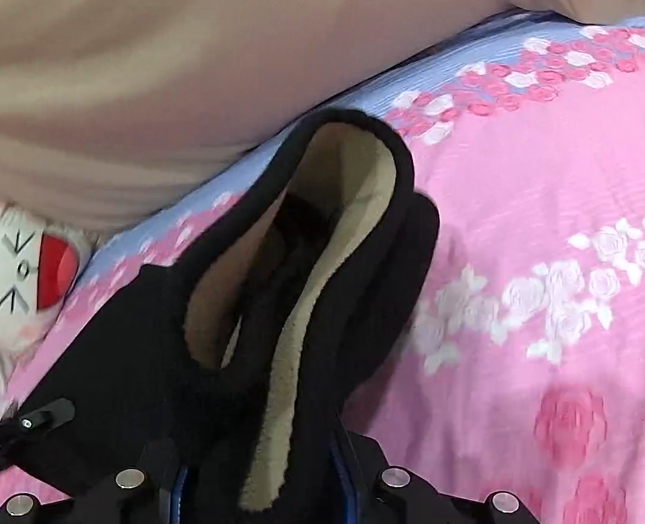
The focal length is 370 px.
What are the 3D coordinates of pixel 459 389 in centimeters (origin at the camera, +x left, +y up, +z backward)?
(-7.1, -6.1, -16.9)

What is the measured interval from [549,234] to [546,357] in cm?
8.3

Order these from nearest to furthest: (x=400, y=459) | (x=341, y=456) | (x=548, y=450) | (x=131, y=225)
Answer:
(x=341, y=456) → (x=548, y=450) → (x=400, y=459) → (x=131, y=225)

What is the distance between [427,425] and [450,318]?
6.3 centimetres

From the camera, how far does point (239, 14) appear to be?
0.36 meters

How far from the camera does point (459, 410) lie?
0.530 feet

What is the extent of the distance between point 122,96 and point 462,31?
0.47m

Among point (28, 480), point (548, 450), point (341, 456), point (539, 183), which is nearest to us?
point (341, 456)

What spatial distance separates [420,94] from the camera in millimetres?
418

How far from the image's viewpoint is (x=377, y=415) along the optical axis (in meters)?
0.18

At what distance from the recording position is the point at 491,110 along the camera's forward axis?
0.32 m

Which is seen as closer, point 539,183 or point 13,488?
point 539,183

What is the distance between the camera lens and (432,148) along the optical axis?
13.03 inches

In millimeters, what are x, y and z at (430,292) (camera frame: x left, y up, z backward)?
(-67, -17, -221)

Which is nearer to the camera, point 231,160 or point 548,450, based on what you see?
point 548,450

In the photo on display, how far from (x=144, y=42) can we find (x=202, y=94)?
110mm

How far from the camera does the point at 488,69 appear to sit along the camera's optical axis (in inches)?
14.73

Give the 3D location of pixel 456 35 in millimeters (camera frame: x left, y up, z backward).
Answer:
(-201, 324, -431)

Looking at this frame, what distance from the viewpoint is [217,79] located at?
43.0 centimetres

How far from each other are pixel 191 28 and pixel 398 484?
0.48m

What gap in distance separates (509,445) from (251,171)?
0.49m

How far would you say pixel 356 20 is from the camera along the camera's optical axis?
0.38 metres

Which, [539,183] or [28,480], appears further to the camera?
[28,480]
